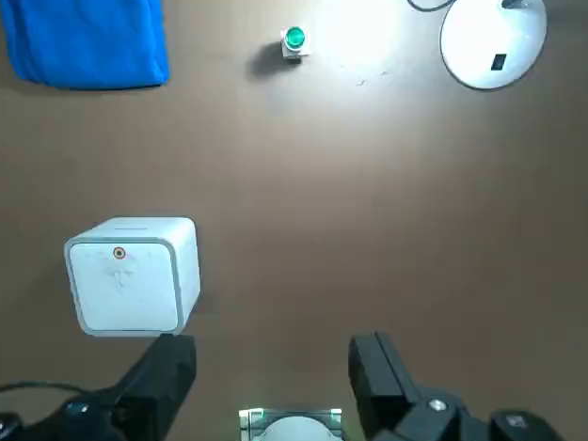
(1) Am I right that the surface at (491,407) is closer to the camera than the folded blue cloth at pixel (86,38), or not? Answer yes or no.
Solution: No
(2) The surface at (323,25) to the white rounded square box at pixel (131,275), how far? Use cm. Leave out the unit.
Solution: 42.9
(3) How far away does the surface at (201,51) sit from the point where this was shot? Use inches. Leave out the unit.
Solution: 20.3
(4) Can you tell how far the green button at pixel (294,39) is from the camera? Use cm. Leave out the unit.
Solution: 43.7
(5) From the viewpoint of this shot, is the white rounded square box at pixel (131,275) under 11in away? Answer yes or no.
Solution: No
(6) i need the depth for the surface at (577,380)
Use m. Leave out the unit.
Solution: 0.667
